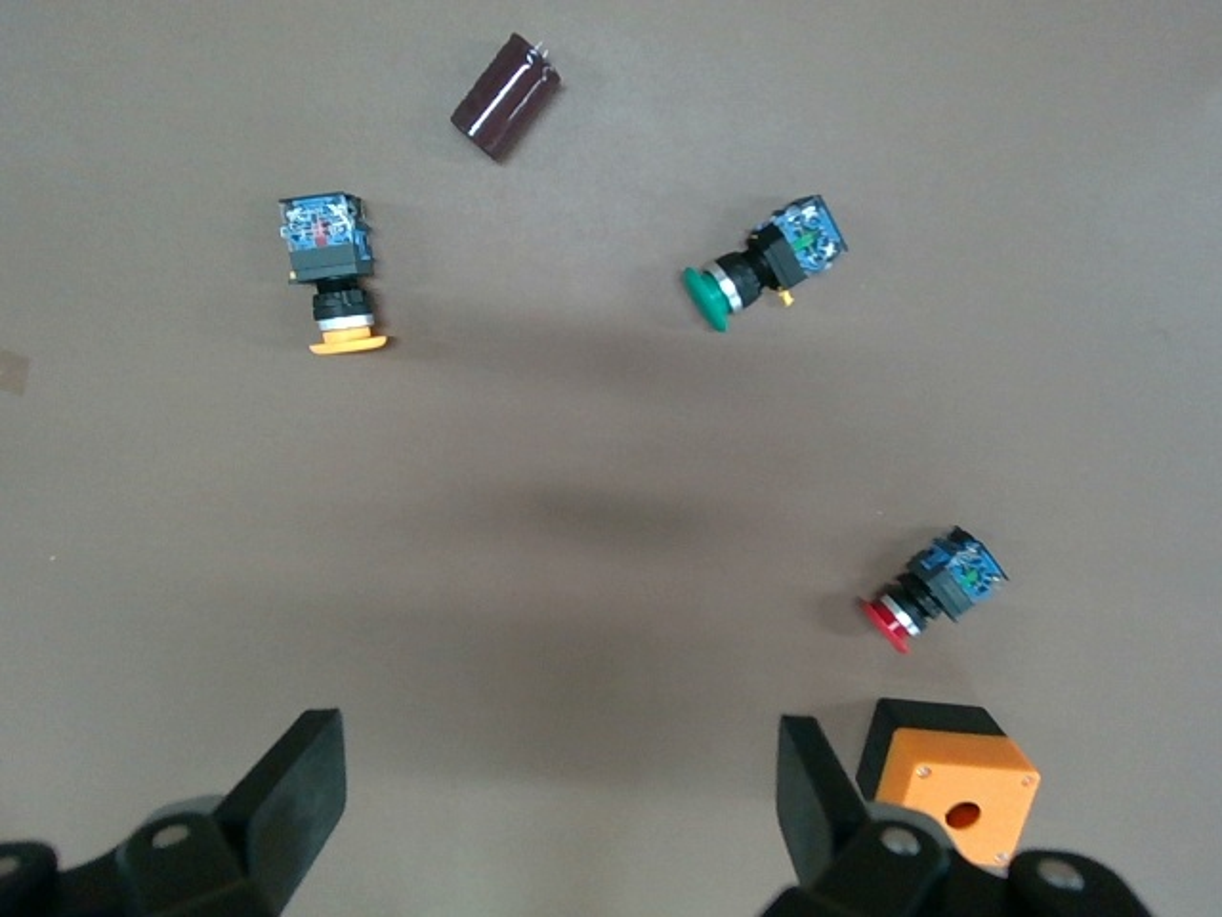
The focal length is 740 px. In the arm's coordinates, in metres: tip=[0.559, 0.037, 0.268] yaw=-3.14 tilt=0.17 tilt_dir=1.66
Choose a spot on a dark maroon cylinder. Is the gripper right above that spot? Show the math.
Dark maroon cylinder: pixel (520, 81)
Going straight down, the gripper lands at: (584, 433)
Error right in the picture ≈ -0.027 m
Error up in the picture ≈ 0.180 m
Picture right, in the arm's axes = (cos(yaw), sin(yaw)) = (cos(-3.14), sin(-3.14)) = (-1.000, -0.002)
Picture up, in the arm's axes = (-sin(yaw), cos(yaw)) = (0.002, -1.000)
Move = error right × picture right + error up × picture up = -0.027 × (-1.000, -0.002) + 0.180 × (0.002, -1.000) = (0.027, -0.180) m
Target = tip + move = (0.559, 0.037) + (0.027, -0.180) = (0.586, -0.143) m
Distance to move = √(0.027² + (-0.180)²) = 0.182 m
Lined up (within 0.02 m)? 0.182 ≥ 0.02, so no
